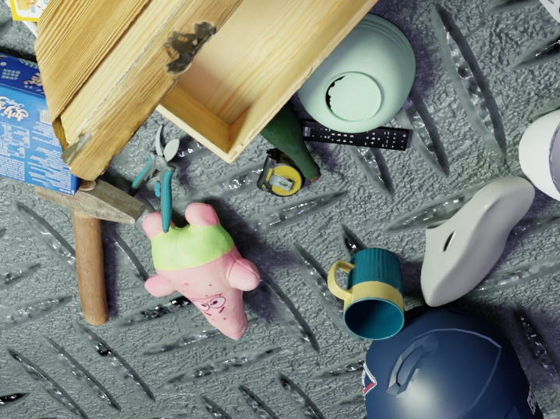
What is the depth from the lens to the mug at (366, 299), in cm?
101.9
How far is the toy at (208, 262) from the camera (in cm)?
104.9
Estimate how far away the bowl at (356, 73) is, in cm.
85.0
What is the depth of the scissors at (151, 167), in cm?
99.2
